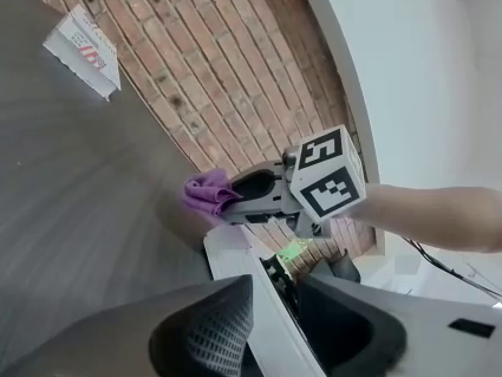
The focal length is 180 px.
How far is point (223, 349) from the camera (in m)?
0.070
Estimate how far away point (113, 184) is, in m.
0.183
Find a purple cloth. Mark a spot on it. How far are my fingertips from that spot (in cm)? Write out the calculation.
Where the fingertips would meet: pixel (285, 271), depth ≈ 11.0 cm
Purple cloth: pixel (207, 192), depth ≈ 21.3 cm
Forward = object depth − fingertip depth = 21.3 − 11.0 = 10.3 cm
Right of the fingertips ≈ -8.9 cm
Down from the fingertips ≈ -5.0 cm
Straight-line distance = √(forward² + right² + down²) = √(10.3² + (-8.9)² + (-5.0)²) = 14.5 cm
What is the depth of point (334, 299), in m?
0.067
